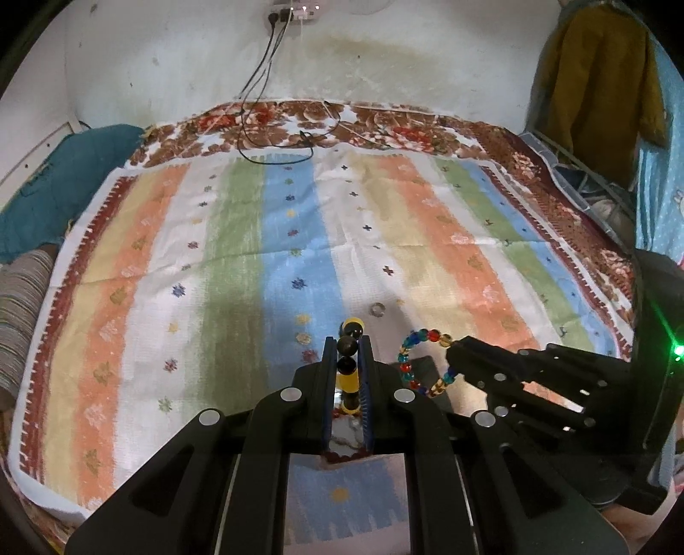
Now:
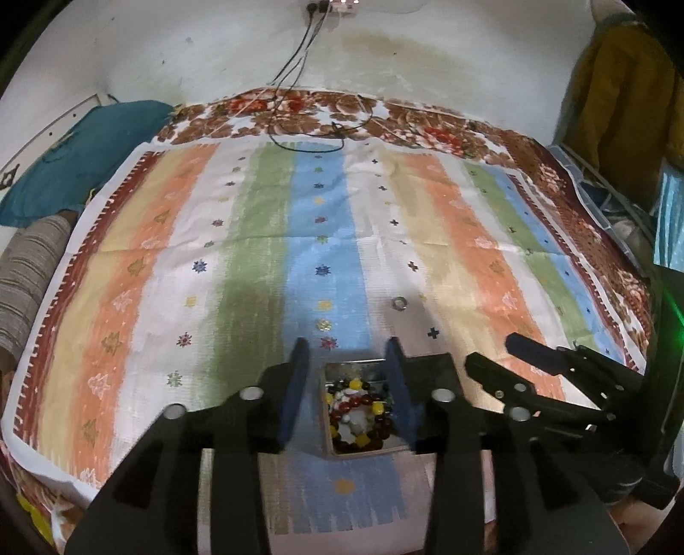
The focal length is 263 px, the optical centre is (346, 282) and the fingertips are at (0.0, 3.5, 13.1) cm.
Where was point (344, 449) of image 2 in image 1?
[334, 459]
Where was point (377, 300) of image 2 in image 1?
[355, 308]
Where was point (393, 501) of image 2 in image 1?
[390, 505]
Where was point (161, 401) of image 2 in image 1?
[155, 427]
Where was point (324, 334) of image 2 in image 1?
[304, 347]
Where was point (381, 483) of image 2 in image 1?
[375, 489]
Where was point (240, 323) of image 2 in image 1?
[222, 344]
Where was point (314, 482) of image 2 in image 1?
[311, 493]
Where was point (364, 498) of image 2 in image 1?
[360, 505]
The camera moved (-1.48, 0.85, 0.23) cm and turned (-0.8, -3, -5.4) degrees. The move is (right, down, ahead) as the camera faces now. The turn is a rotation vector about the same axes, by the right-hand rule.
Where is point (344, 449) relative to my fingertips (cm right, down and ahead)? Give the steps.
In image 1: (334, 459)
Lens distortion: too large to triangulate
Estimated depth ≈ 23.3 cm
Right of the camera ≈ -0.2 cm
Down from the camera ≈ 17.3 cm
From the fingertips = (right, down, depth) − fingertips = (-0.2, 17.3, 23.3) − (0.0, 3.5, 13.1) = (-0.2, 13.8, 10.2) cm
Between the fingers? no
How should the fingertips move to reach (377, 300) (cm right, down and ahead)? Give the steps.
In image 1: (355, 308)
Lens distortion: small
Without the rotation = (355, 308) rotated by (0.8, 3, 5.4) degrees = (366, 306)
Disparity in x = 366 − 377 = -11 px
Pixels from centre = 366 − 346 = 20 px
Depth = (focal length × move right − pixels from centre × move ahead) ÷ disparity = (263 × (-1.48) − 20 × 0.23) ÷ (-11) = (-389.24 − 4.6) ÷ (-11) = -393.84 ÷ (-11) = 35.8 cm
Right of the camera = (x − centre x) × depth ÷ focal length = (377 − 346) × 35.8 ÷ 263 = 4.2 cm
Down from the camera = (y − centre y) × depth ÷ focal length = (300 − 282) × 35.8 ÷ 263 = 2.5 cm
From the fingertips = (right, down, depth) − fingertips = (4.2, 2.5, 35.8) − (0.0, 3.5, 13.1) = (4.2, -1.0, 22.7) cm
Between the fingers? no
